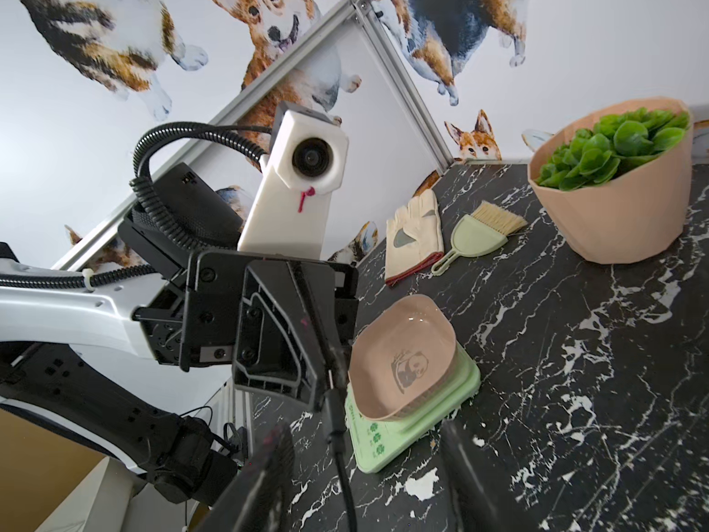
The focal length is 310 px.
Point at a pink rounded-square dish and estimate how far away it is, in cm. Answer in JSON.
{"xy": [403, 355], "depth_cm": 41.5}
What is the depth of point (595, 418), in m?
0.275
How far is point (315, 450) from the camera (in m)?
0.452
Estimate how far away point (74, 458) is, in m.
0.845
